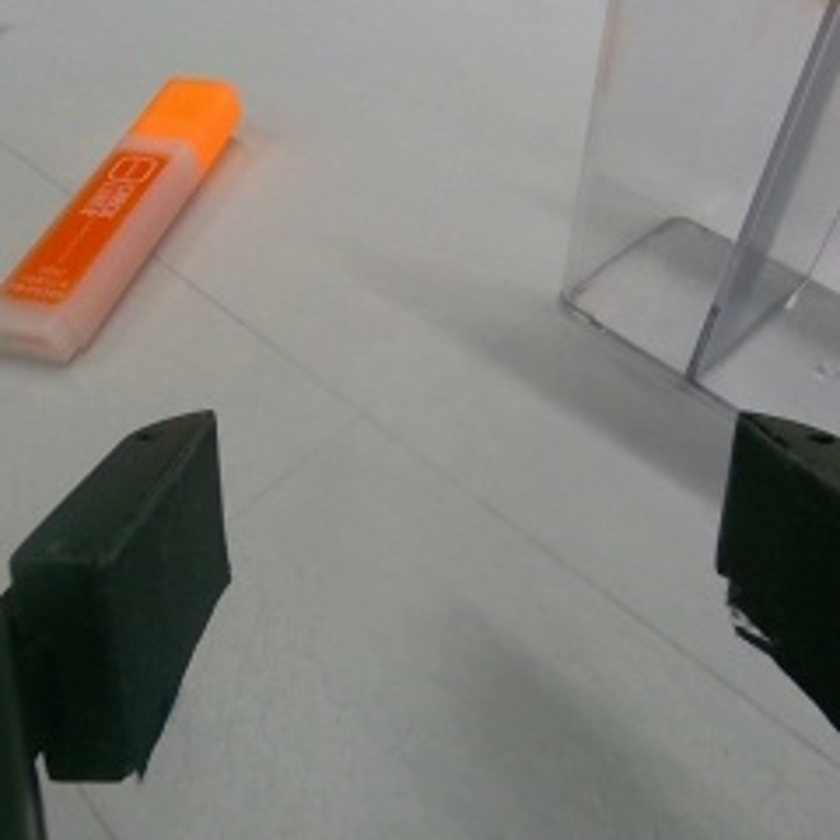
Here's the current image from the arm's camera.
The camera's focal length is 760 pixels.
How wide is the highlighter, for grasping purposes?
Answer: Around 25 mm
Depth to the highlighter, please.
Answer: Around 187 mm
